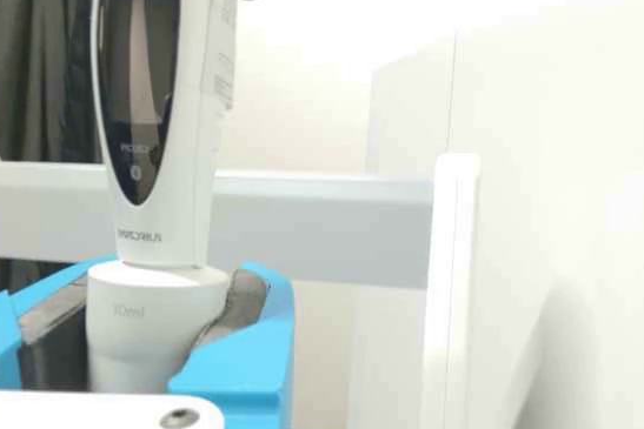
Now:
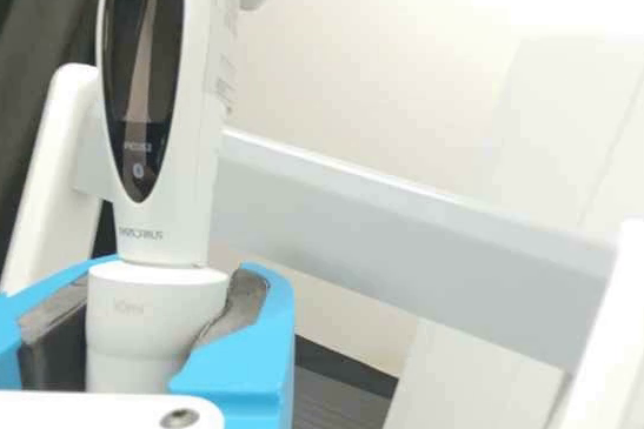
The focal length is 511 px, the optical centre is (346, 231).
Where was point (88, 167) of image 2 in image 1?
out of view
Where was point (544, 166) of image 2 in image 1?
[409, 166]
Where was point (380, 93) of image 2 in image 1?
[288, 167]
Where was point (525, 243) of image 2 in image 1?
[363, 190]
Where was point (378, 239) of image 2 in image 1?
[244, 218]
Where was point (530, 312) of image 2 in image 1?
[380, 245]
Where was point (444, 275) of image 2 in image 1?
[305, 234]
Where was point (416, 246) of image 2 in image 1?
[277, 216]
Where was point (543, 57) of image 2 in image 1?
[389, 81]
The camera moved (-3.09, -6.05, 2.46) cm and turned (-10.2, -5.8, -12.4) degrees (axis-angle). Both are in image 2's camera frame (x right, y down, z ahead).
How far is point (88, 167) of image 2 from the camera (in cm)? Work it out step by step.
Same point in image 1: out of view, so can't triangulate
Estimated depth: about 26.1 cm
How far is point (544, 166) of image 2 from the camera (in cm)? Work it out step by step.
Same point in image 1: (409, 166)
Lens distortion: small
Without the rotation = (409, 166) rotated by (10.2, 5.8, 12.4) degrees = (489, 91)
Disparity in y = 91 - 166 = -75 px
Pixels from centre = 91 - 231 = -140 px
Depth = (focal length * move down - pixels from centre * move ahead) / disparity = (511 * (-6.05) - (-140) * 2.46) / (-75) = (-3091.55 - (-344.4)) / (-75) = -2747.15 / (-75) = 36.6 cm
